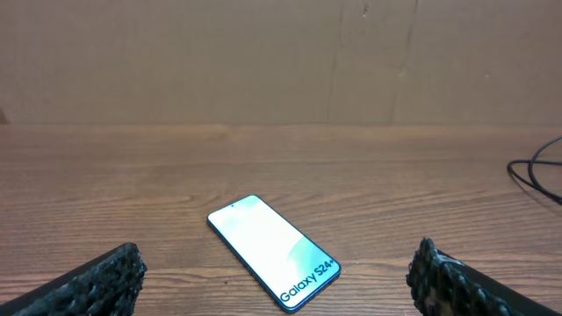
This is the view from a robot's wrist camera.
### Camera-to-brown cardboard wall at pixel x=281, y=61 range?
56.2 cm.

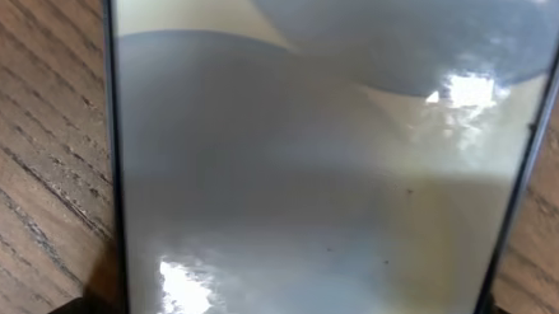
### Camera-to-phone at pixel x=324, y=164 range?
8.4 cm.

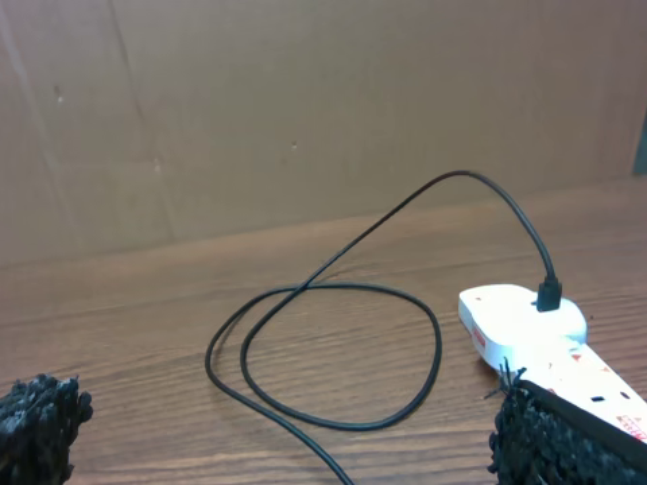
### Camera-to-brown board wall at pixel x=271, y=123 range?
57.7 cm.

